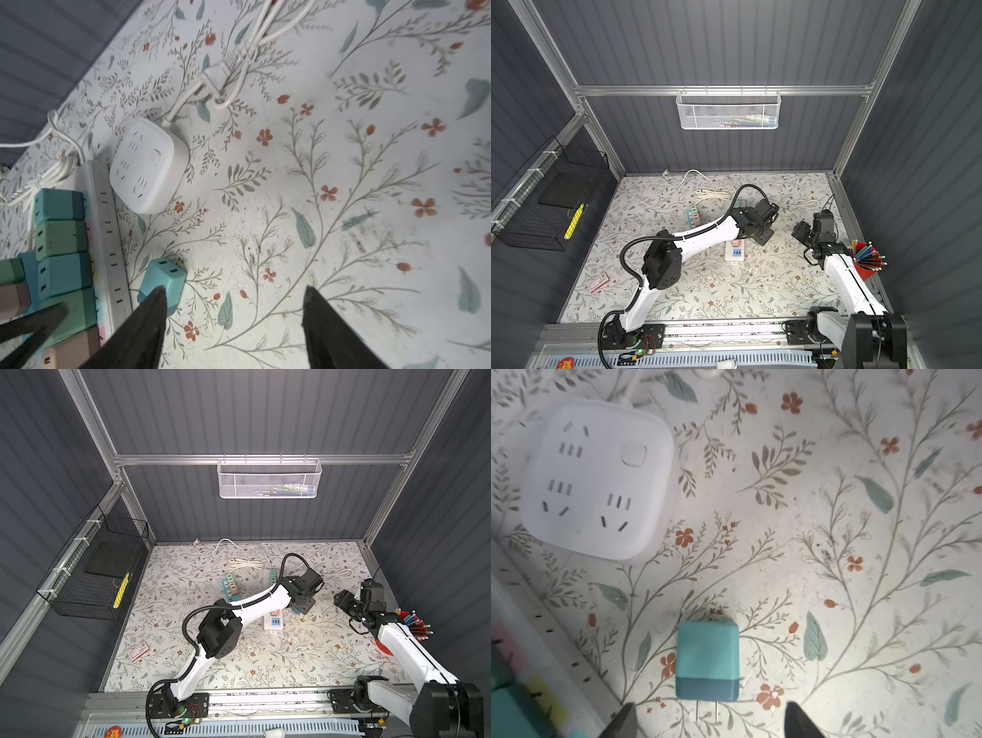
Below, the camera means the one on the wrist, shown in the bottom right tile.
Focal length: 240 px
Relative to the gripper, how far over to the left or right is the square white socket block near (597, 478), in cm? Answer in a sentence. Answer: The sideways correction needed to align the end effector with the square white socket block near (597, 478) is 7.3 centimetres to the left.
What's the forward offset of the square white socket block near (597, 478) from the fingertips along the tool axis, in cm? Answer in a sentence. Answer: Depth-wise, along the approach, the square white socket block near (597, 478) lies in front of the fingers by 11.1 centimetres.
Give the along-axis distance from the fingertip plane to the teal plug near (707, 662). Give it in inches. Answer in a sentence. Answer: Along the tool axis, the teal plug near (707, 662) sits beyond the tool tip by 2.0 inches.
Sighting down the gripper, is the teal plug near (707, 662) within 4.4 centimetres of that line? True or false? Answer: True
